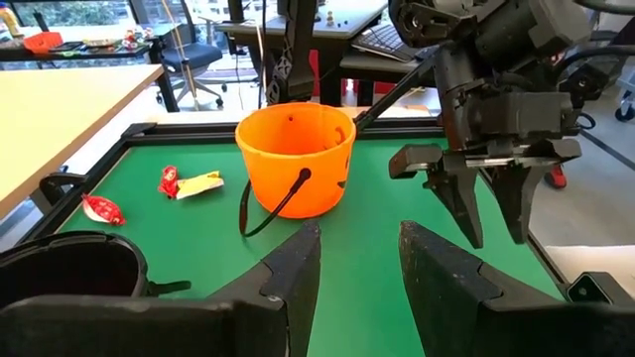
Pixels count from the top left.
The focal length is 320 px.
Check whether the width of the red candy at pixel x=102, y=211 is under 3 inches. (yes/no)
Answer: yes
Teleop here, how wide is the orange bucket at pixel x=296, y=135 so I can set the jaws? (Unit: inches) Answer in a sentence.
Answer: It's about 5.8 inches across.
